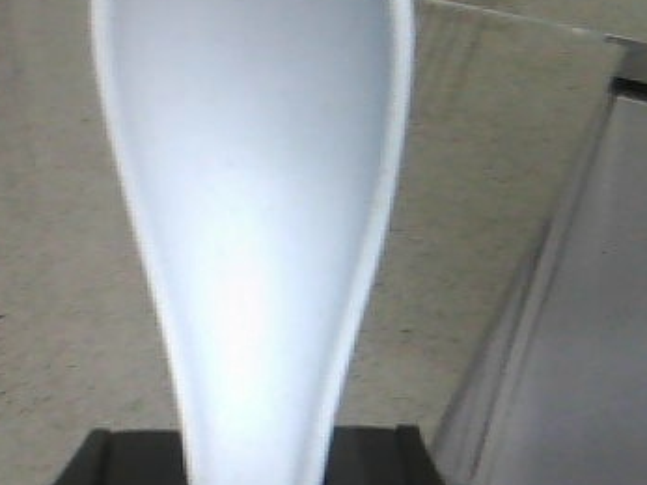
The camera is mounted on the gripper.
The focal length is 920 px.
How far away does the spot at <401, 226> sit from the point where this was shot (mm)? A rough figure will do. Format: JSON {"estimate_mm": 654}
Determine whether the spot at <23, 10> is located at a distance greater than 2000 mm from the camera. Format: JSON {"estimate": false}
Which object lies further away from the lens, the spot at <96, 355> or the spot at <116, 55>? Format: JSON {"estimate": "spot at <96, 355>"}
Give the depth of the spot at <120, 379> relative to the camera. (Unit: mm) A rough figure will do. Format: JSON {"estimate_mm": 526}
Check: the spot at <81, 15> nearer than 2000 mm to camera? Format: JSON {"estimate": true}
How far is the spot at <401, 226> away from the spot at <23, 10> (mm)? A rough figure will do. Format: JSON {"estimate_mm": 473}
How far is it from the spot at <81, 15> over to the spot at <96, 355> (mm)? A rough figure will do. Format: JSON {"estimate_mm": 461}
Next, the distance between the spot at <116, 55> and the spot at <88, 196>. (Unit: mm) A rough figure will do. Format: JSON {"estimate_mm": 573}
